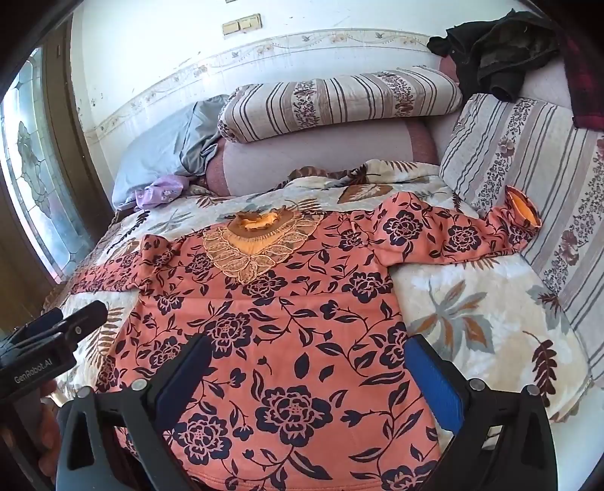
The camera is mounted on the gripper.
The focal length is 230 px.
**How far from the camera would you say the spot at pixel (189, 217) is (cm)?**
Roughly 62.9 cm

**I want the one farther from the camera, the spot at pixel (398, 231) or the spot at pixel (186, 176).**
The spot at pixel (186, 176)

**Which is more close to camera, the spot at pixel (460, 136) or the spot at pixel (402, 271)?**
The spot at pixel (402, 271)

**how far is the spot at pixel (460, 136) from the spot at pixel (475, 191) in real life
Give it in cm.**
Roughly 19.1 cm

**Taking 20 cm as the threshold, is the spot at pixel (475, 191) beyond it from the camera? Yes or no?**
Yes

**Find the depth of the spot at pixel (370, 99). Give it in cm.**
Roughly 48.6 cm

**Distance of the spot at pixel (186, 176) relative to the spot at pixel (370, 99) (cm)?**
Roughly 65.5 cm

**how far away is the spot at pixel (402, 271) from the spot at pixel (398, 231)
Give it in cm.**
Roughly 7.7 cm

